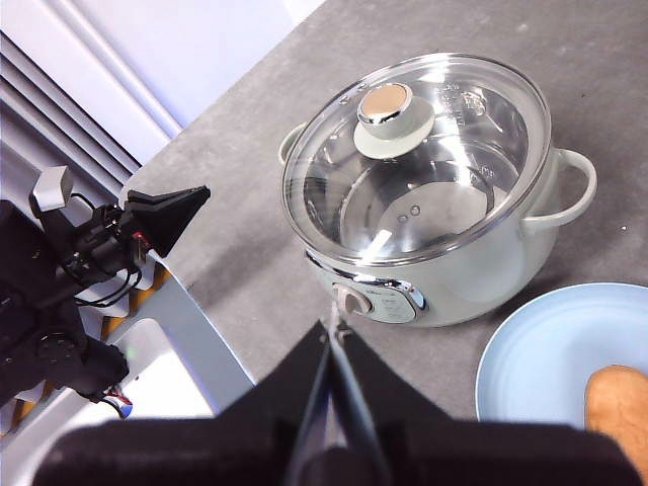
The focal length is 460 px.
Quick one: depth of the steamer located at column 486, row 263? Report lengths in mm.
356mm, roughly.
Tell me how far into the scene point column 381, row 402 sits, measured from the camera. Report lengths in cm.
About 8.4cm.
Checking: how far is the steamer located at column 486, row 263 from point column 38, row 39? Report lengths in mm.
Estimated: 1250mm.
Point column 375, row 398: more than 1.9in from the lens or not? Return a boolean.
True
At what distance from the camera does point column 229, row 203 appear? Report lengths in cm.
About 67.2cm.
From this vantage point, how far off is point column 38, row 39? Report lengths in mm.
I'd say 1123mm.
